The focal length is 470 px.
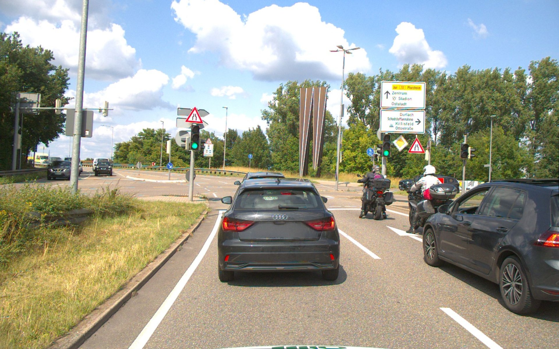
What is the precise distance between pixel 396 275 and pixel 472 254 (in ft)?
3.66

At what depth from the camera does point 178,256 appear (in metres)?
8.48

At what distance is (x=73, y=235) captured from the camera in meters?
8.74

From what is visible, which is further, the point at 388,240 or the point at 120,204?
the point at 120,204

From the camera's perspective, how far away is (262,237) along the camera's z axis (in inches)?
240

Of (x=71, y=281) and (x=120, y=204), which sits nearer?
(x=71, y=281)

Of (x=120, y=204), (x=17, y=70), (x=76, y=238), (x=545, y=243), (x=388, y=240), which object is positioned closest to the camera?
(x=545, y=243)

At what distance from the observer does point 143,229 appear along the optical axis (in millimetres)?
10597

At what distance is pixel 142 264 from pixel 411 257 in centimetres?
473

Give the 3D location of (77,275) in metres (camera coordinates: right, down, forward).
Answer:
(-2.62, 1.25, 5.97)

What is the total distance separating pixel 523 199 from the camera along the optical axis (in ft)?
18.5

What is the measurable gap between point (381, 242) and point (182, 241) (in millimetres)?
4307

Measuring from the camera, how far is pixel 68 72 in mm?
54631

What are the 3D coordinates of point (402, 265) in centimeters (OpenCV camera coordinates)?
(198, 149, 783)

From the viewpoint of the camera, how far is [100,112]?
38.4m

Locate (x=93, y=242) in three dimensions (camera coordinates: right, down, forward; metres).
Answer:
(-3.35, 1.20, 8.26)

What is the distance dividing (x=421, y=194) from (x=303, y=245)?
681 centimetres

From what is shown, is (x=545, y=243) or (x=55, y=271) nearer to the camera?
(x=545, y=243)

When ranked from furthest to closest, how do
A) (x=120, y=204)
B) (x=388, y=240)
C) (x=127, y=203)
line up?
(x=127, y=203)
(x=120, y=204)
(x=388, y=240)

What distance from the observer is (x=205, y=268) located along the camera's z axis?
746cm

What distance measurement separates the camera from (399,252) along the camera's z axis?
9.16 m

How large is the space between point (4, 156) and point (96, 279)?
47.1 metres

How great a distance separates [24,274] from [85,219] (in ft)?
15.7
